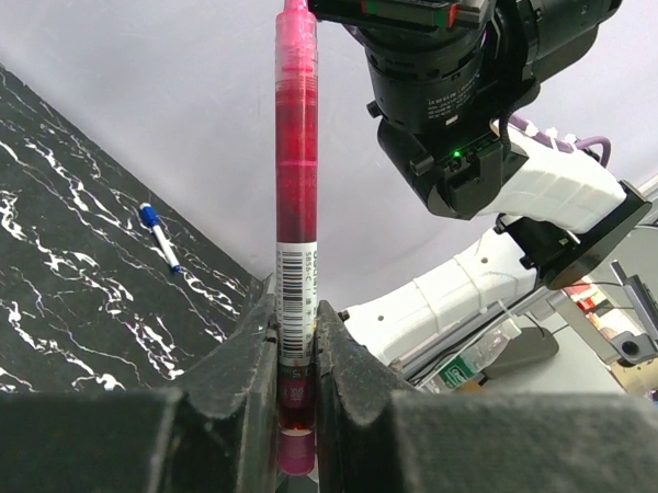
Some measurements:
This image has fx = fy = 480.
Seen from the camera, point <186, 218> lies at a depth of 72.0 centimetres.
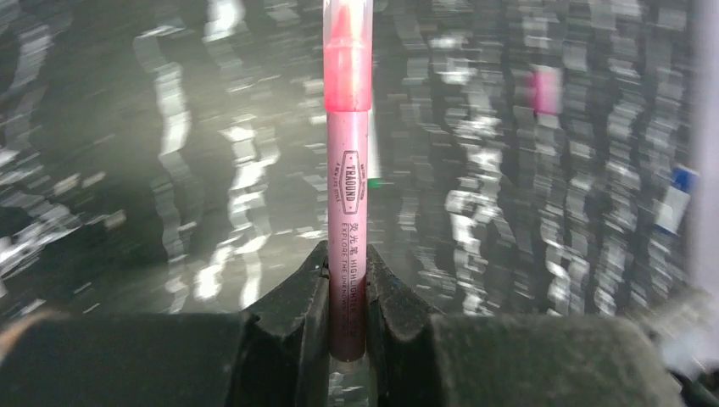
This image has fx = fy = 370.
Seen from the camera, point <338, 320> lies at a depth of 10.7 centimetres.
